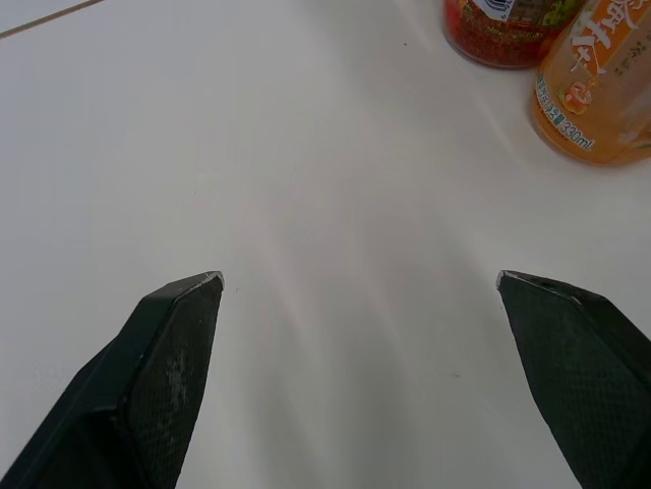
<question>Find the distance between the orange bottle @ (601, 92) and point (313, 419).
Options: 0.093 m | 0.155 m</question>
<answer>0.155 m</answer>
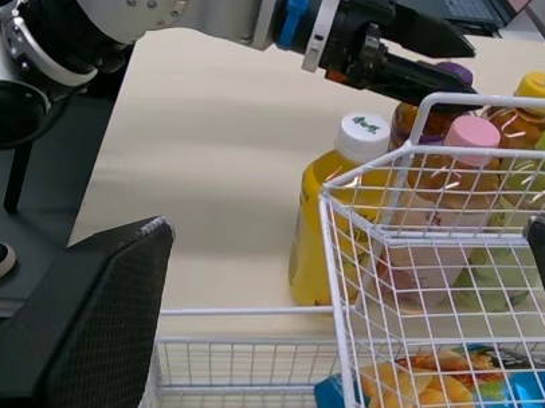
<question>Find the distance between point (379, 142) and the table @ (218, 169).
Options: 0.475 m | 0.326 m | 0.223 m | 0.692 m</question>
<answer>0.223 m</answer>
